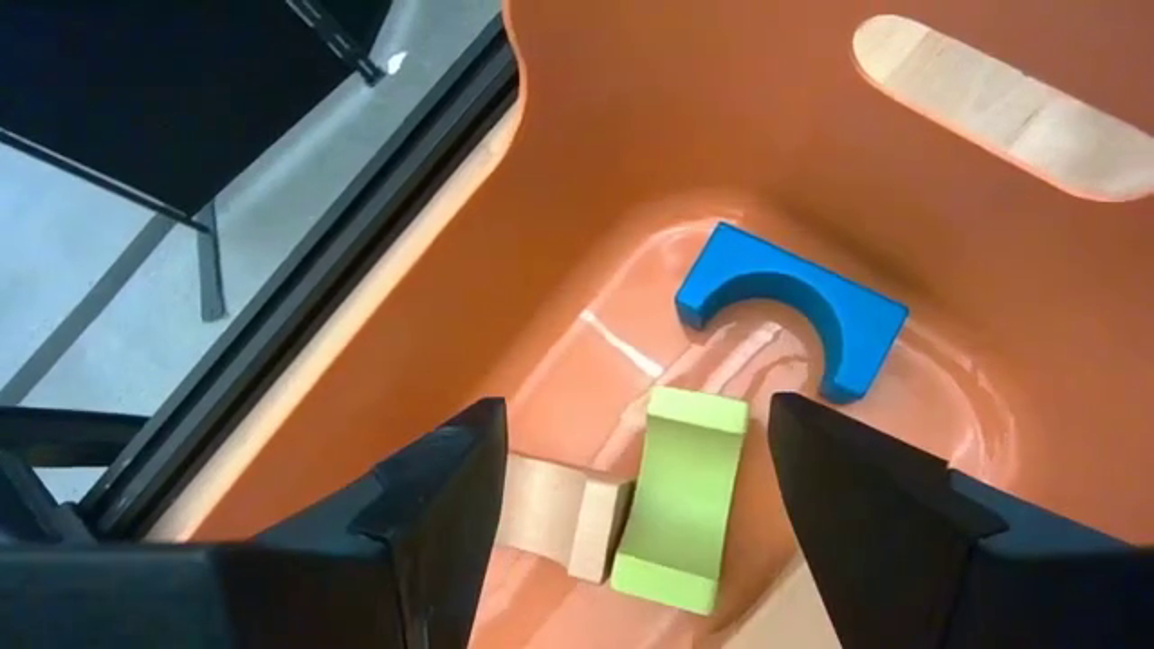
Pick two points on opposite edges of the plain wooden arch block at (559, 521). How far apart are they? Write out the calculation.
True size ≈ 2.8 cm
Endpoints: (551, 558), (571, 468)
Size in the image = √((571 − 551)² + (558 − 468)²) = 92 px
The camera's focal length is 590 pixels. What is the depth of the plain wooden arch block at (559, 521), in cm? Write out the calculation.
Distance from the camera = focal length × true size ÷ size in the image = 590 × 2.8 ÷ 92 = 18.0 cm
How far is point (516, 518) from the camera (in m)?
0.187
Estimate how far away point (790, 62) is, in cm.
13.8
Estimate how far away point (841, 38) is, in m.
0.124
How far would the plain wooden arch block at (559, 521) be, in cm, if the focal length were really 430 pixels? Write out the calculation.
Distance from the camera = focal length × true size ÷ size in the image = 430 × 2.8 ÷ 92 = 13.1 cm
